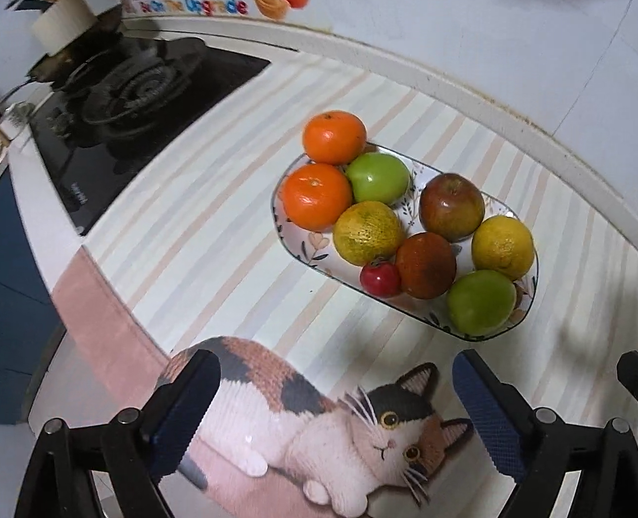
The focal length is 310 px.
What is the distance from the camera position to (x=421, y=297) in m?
0.235

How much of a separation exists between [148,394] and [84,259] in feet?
0.658

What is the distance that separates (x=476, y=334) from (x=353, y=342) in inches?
4.24

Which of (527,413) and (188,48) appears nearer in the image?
(527,413)

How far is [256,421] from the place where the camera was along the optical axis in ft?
0.779

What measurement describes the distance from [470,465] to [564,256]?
0.856ft

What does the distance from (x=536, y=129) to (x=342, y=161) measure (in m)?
0.283

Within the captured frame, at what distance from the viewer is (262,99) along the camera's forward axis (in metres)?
0.394

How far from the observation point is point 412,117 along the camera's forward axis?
36.7cm

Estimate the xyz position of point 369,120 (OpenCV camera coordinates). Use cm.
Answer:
(6.4, -18.1, 36.5)

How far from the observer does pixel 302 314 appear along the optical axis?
0.274 meters

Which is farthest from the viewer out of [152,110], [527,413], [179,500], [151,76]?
[151,76]

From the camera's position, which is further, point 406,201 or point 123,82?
point 123,82

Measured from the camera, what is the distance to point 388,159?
26.8cm

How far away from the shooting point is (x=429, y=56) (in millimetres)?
335

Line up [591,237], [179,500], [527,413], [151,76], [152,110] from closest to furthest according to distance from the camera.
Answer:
[527,413] → [179,500] → [591,237] → [152,110] → [151,76]

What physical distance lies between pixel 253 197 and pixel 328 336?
17.1 centimetres

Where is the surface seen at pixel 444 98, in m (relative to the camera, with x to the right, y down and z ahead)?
(0.177, -0.233, 0.366)

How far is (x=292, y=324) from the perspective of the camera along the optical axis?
27.1 cm

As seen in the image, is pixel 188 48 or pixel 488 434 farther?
pixel 188 48

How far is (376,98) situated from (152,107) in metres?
0.347

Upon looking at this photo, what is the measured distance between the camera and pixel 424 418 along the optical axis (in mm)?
230

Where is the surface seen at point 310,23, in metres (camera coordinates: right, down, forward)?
(-0.021, -0.394, 0.398)
